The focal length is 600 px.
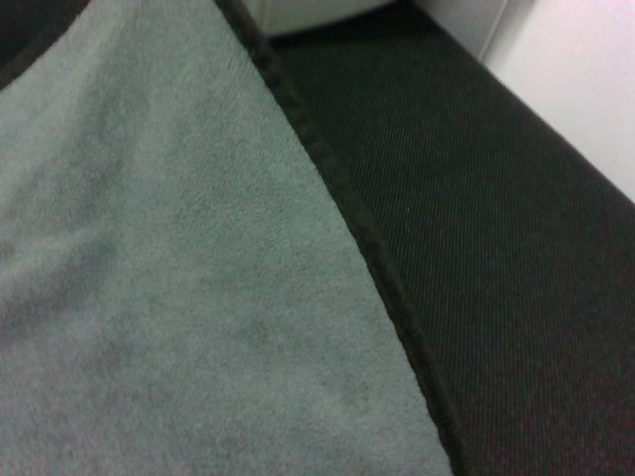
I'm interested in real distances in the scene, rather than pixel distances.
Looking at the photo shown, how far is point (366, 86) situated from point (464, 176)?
9.3cm

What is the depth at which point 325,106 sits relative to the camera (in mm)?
363

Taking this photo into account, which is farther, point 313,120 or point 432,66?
point 432,66

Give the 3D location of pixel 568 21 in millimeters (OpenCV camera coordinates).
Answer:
(174, -156, 432)

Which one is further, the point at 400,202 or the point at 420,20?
the point at 420,20

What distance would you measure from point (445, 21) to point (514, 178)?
0.675ft

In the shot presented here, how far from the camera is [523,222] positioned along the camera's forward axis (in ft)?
1.089

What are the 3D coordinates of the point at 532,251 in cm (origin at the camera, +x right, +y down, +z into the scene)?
(10.9, 0.6, 31.7)

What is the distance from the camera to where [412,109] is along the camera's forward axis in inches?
15.21

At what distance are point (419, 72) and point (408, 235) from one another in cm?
16.6

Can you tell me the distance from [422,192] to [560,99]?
194 millimetres

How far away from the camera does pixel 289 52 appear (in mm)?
392

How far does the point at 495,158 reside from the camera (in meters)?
0.369

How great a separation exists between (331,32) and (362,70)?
0.044 meters

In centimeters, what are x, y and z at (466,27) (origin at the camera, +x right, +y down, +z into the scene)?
(11.7, -17.5, 49.9)

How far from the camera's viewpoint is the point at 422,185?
0.335m

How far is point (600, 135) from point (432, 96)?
0.434 feet

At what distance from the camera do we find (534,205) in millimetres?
344

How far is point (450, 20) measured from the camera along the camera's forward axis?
1.651 ft

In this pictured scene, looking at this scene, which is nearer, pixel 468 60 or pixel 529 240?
pixel 529 240

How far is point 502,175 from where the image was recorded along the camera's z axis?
0.359 meters
